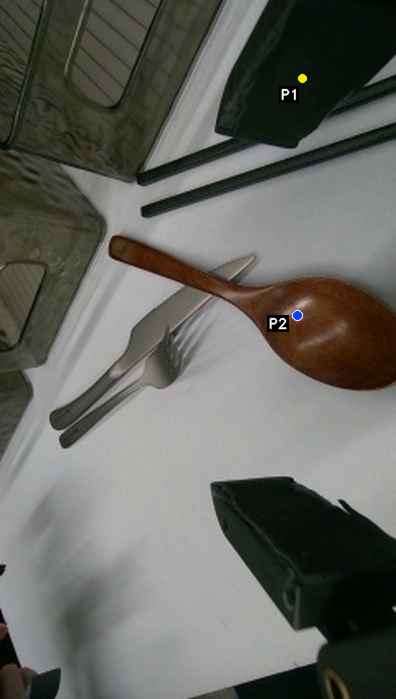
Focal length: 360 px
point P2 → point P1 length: 9.3 cm
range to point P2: 15.2 cm
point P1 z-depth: 7.0 cm
